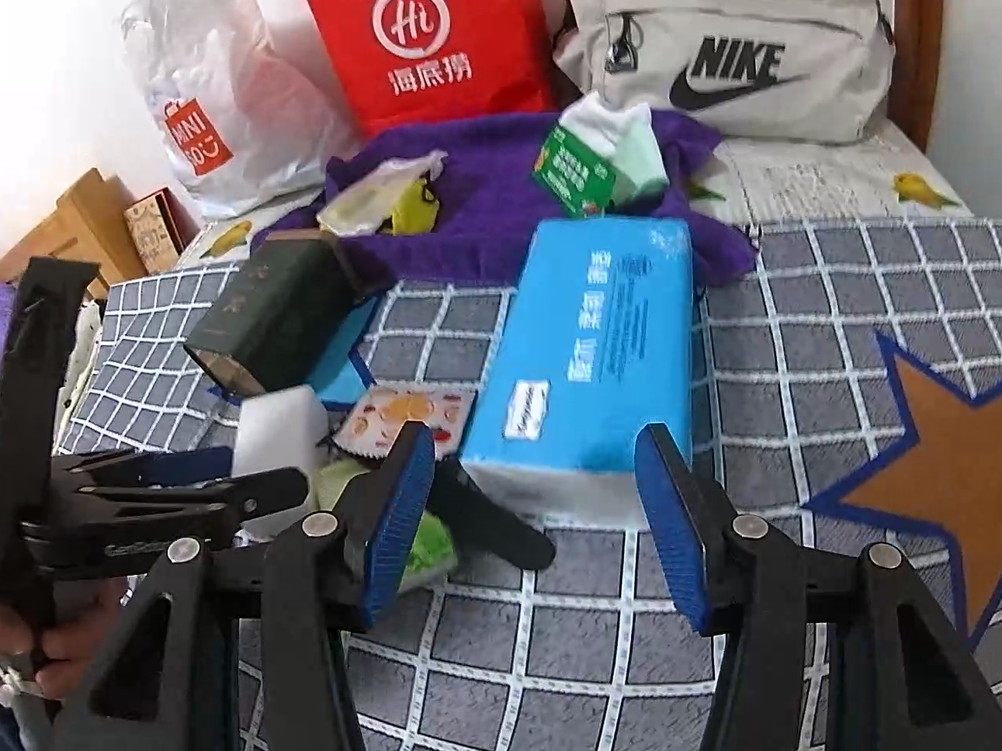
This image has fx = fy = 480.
[request] Test: the blue tissue pack located at x=587, y=349 width greater than 40 mm?
(A) Yes (B) No
[reply] (A)
[request] For this image, determine the depth of the blue tissue pack located at x=587, y=349.
(A) 201 mm (B) 401 mm
[reply] (A)
